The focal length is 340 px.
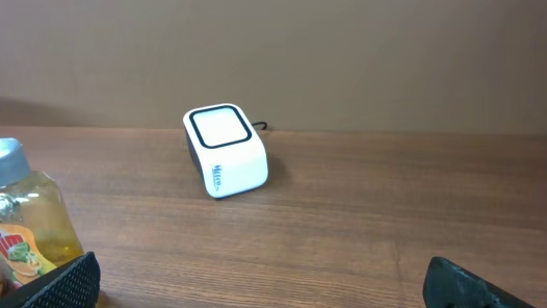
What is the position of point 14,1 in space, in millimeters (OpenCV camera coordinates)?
(-471, -277, 585)

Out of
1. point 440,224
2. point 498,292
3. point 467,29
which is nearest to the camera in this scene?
point 498,292

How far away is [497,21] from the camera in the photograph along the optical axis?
19.79 inches

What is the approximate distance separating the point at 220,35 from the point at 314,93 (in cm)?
18.9

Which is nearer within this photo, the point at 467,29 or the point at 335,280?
the point at 335,280

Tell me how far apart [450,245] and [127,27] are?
590 mm

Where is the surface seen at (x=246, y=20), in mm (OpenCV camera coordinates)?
(-44, -220, 550)

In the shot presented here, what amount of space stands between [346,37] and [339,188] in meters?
0.25

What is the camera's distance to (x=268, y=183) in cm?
47.8

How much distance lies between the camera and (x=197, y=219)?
412mm

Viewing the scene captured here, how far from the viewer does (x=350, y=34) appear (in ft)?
1.77

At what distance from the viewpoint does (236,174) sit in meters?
0.44

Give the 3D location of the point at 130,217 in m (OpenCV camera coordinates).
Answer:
(-0.179, 0.080, 0.416)

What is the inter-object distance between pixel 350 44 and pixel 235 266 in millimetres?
392

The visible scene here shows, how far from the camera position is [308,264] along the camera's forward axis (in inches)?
13.42

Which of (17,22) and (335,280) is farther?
(17,22)

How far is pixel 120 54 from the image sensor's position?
23.96 inches

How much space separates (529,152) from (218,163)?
0.48 m

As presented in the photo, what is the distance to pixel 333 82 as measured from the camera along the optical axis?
0.58 metres

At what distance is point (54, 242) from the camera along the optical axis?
260 mm

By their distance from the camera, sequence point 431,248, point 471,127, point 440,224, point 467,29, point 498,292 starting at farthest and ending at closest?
point 471,127, point 467,29, point 440,224, point 431,248, point 498,292

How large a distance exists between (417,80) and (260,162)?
1.007 feet

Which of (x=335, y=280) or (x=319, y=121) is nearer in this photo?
(x=335, y=280)
